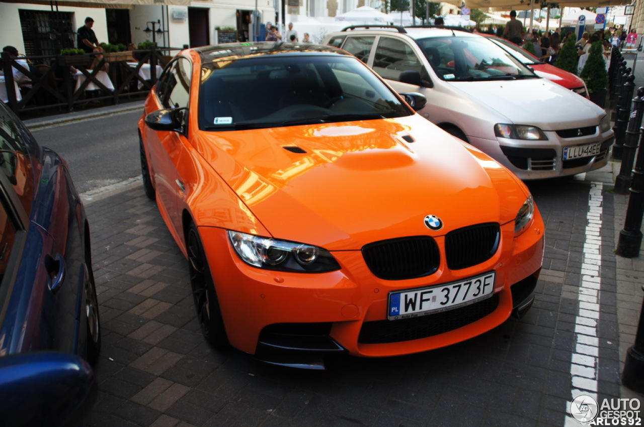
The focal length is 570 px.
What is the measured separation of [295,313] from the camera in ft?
8.70

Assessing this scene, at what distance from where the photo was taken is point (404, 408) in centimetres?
275

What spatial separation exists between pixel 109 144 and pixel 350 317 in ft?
25.4

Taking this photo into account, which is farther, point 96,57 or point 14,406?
point 96,57

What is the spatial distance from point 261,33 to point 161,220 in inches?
854

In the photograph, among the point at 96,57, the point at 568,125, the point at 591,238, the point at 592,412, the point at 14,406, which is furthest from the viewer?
the point at 96,57

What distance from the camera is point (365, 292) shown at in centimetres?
263

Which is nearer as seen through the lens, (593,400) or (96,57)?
(593,400)

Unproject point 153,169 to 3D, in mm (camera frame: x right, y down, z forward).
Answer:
(-1477, -386, 4992)

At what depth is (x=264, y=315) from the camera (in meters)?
2.69

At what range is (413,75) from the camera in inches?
256

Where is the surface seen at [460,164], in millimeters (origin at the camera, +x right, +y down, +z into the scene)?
(830, -294, 3404)

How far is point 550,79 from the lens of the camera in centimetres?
1004

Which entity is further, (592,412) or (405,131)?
(405,131)

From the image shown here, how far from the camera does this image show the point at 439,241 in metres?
2.76

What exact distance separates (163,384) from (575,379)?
215cm

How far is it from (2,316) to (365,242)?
4.99ft

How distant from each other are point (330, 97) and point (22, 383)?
11.0 ft

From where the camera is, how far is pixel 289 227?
2719 millimetres

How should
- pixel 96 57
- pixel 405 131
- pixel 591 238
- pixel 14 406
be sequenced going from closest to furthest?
pixel 14 406, pixel 405 131, pixel 591 238, pixel 96 57

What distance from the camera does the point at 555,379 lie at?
296cm

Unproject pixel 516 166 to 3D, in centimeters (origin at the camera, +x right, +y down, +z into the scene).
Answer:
(200, -49, 584)

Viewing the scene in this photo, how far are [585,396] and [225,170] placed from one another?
2.23 meters
